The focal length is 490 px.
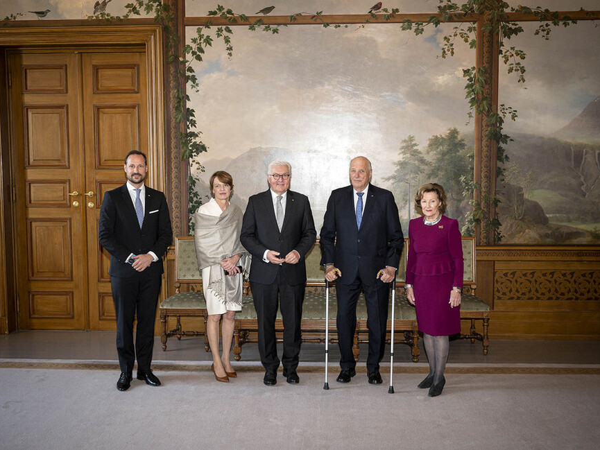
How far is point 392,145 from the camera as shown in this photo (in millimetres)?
5026

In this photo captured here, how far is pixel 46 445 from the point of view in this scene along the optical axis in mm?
2752

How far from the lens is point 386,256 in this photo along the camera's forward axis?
3709 millimetres

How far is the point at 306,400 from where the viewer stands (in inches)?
133

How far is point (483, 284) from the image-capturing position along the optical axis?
5.08 meters

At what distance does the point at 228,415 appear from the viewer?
3.13 metres

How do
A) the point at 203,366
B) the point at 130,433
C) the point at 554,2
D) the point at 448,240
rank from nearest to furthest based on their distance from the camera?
1. the point at 130,433
2. the point at 448,240
3. the point at 203,366
4. the point at 554,2

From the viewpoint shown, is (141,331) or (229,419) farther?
(141,331)

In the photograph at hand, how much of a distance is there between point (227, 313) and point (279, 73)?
2.59 m

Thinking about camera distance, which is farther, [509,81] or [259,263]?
[509,81]

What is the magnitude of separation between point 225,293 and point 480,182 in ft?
9.58

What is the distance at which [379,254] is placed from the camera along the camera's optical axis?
3665mm

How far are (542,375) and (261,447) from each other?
2449 mm

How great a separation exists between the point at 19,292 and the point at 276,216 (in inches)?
137

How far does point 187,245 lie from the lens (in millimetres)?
5003

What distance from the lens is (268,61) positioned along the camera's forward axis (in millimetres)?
5025

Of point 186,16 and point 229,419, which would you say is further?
point 186,16

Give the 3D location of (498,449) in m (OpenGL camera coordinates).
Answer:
(1.10, -1.24, -2.70)

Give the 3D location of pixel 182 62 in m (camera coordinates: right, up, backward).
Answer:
(-1.21, 1.67, -5.05)

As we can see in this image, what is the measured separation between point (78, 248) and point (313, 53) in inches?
130

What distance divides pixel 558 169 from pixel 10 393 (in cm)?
525

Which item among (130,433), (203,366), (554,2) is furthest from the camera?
(554,2)

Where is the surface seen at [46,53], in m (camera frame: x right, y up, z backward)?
(-2.74, 1.86, -5.33)
